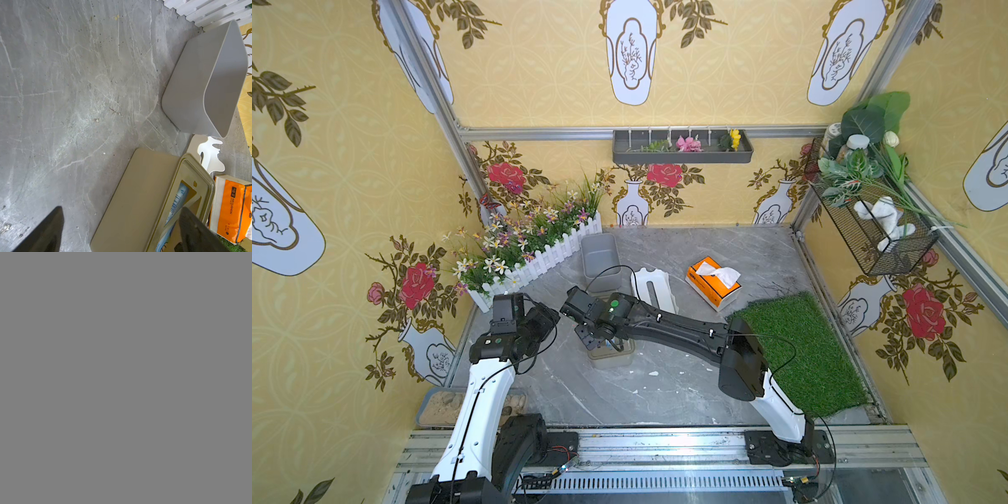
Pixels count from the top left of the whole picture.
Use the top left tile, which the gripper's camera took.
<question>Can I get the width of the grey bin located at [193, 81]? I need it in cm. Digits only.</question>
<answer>15.1</answer>
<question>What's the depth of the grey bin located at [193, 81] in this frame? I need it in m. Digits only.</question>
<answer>0.255</answer>
